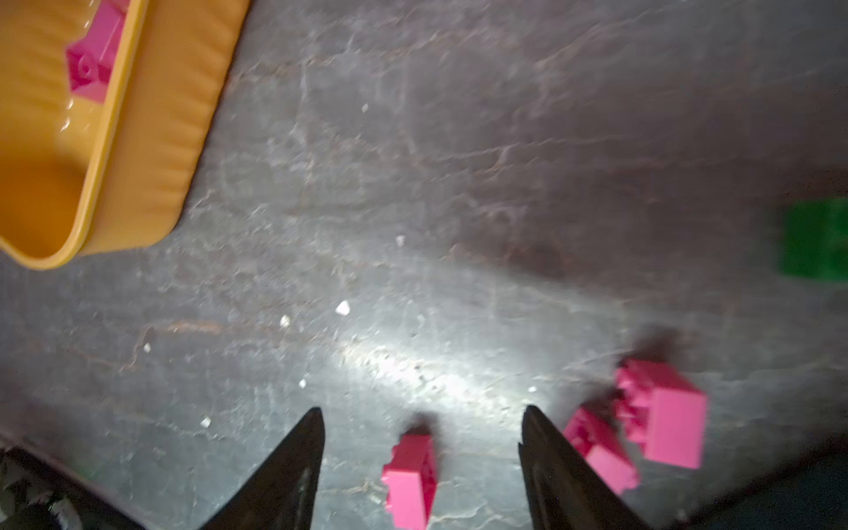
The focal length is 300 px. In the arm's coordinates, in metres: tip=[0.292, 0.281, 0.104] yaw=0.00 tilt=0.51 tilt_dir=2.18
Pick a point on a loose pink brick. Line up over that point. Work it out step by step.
Loose pink brick: at (411, 477)
Going straight down, the gripper lands at: (460, 337)
Gap right in the image: about -0.022 m
Gap up in the image: about -0.066 m
Image right, in the arm's axes = (cos(yaw), sin(yaw)) = (cos(0.00), sin(0.00)) = (1.000, 0.000)
Image up, in the arm's axes = (-sin(yaw), cos(yaw)) = (0.000, 1.000)
Move = gap right * image right + gap up * image up = -0.022 * (1.000, 0.000) + (-0.066) * (0.000, 1.000) = (-0.022, -0.066) m
New position = tip + move = (0.292, 0.281) + (-0.022, -0.066) = (0.270, 0.215) m
Length of the move = sqrt((-0.022)^2 + (-0.066)^2) = 0.070 m
Lined up before moving (within 0.02 m)? 0.070 >= 0.02, so no
